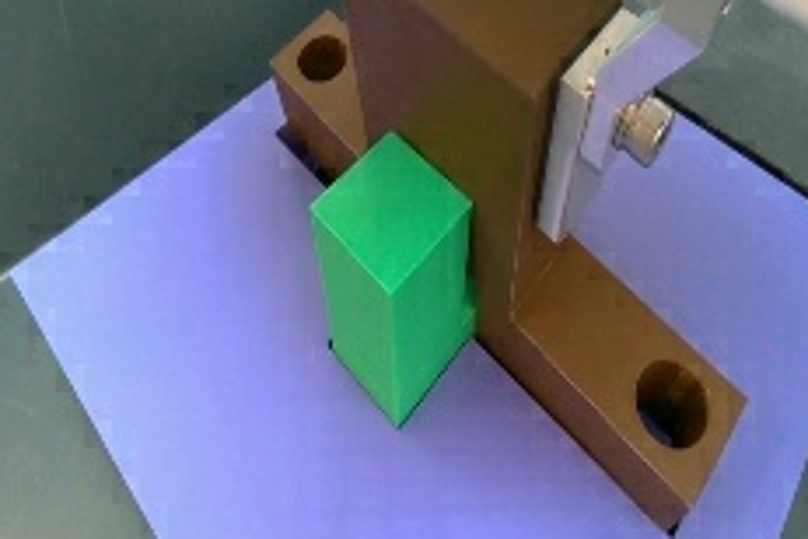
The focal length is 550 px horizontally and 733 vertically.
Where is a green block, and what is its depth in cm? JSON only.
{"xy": [390, 236], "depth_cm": 13.8}
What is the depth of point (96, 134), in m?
0.27
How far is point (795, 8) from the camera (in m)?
0.07
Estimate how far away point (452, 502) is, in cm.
15.7
